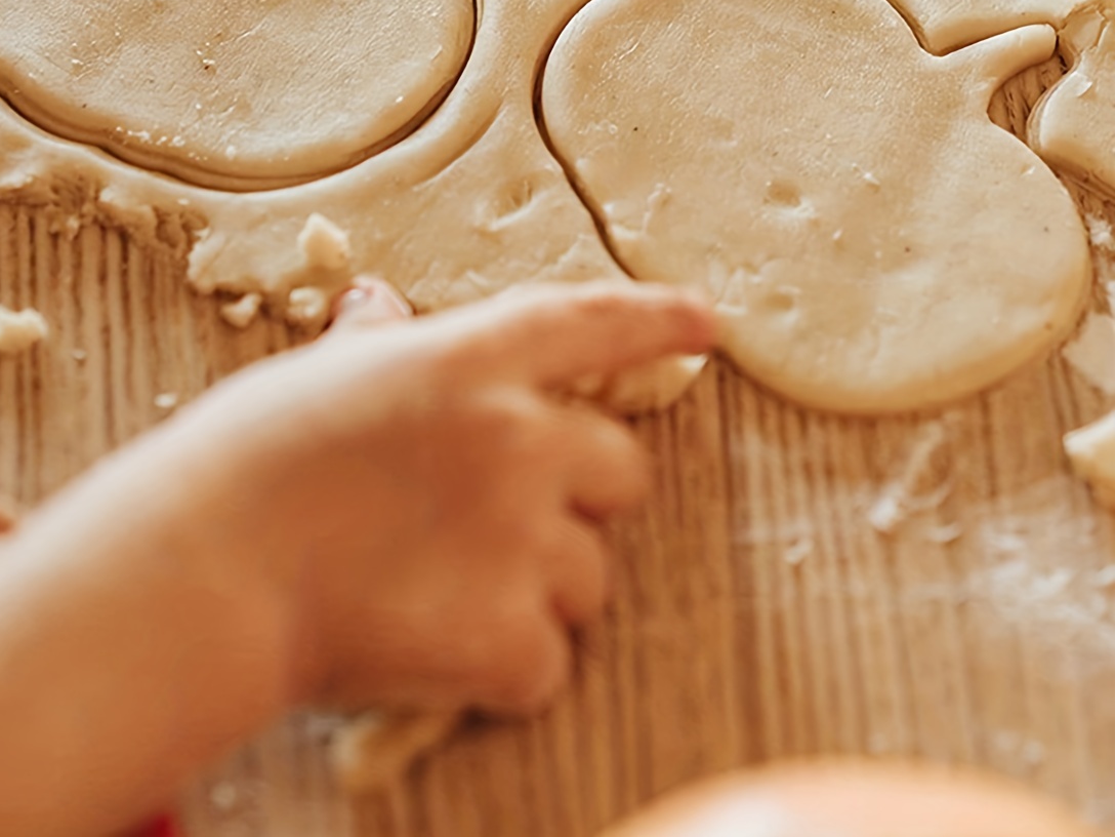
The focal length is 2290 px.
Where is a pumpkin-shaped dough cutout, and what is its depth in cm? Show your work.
Location: (819, 177)
Edges: (575, 18), (1059, 340)
Apparent size = √((1059 - 575)² + (340 - 18)²) = 581 px
Actual size ≈ 8.0 cm
Distance = focal length × actual size / apparent size = 2290 × 8.0 / 581 = 31.5 cm
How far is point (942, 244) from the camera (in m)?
0.310
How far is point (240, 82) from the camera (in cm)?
32.5
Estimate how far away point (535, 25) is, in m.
0.330
